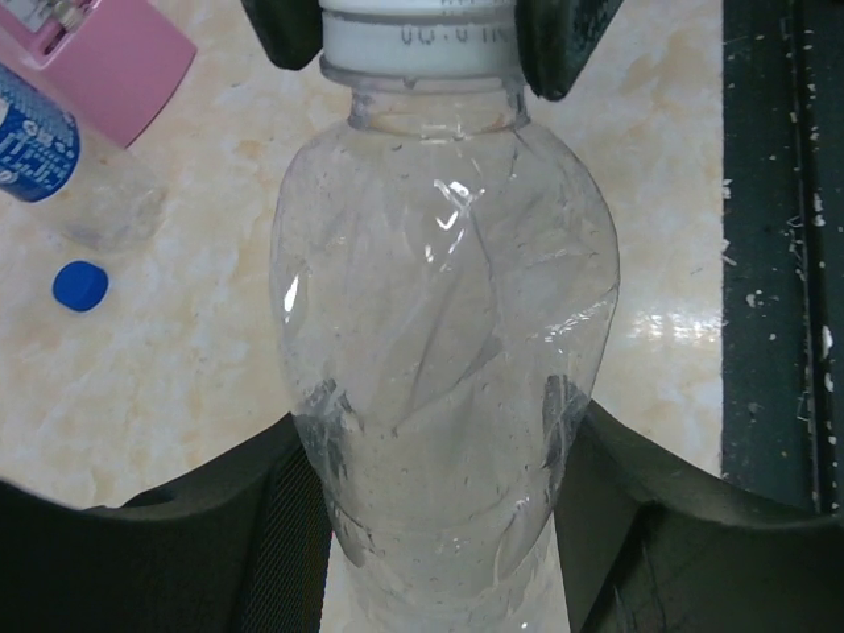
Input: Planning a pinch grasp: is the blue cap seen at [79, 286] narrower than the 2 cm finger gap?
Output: no
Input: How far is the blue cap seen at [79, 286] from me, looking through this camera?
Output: roughly 13.4 in
